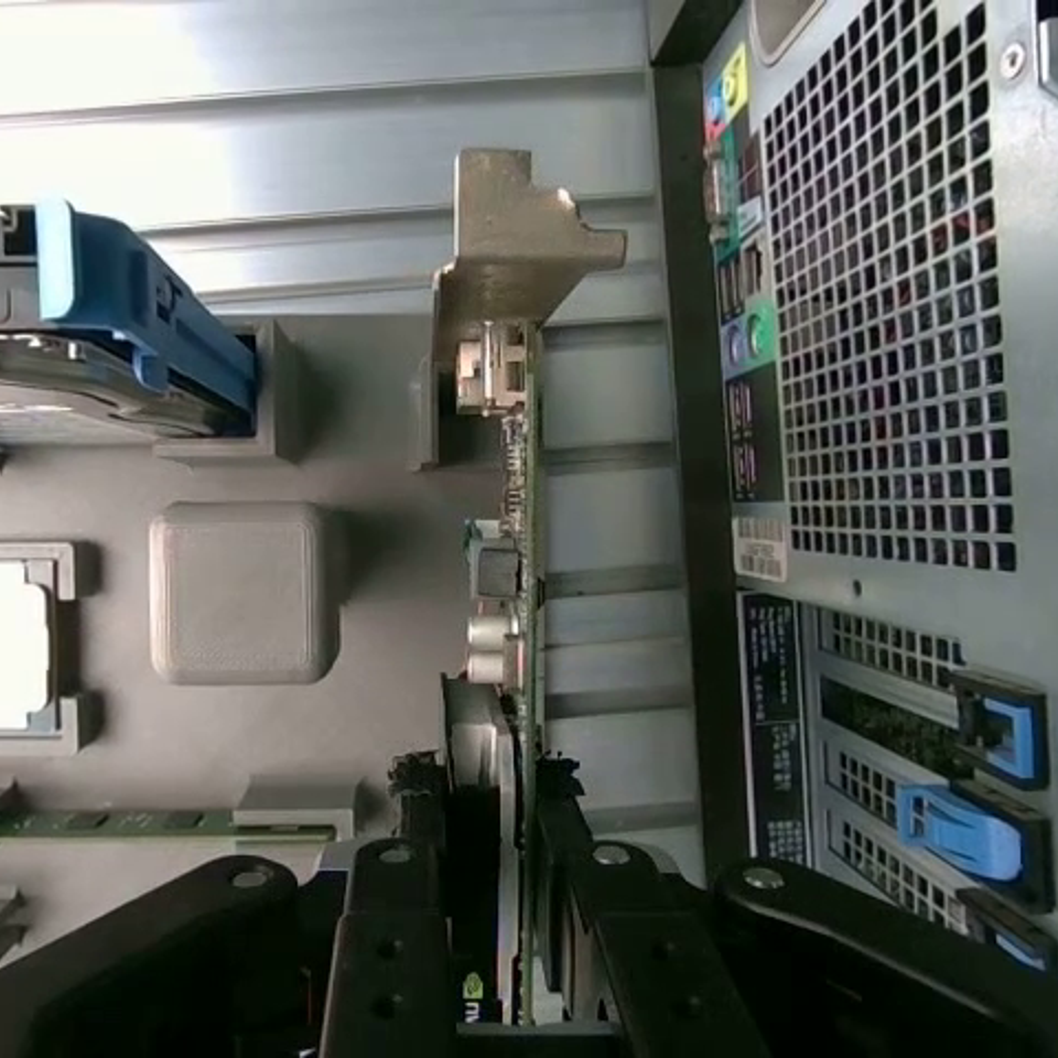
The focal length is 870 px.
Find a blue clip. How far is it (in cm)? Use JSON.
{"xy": [946, 825], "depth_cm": 15.2}
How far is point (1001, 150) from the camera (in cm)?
13.5
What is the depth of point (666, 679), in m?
0.283
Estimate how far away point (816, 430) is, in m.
0.206
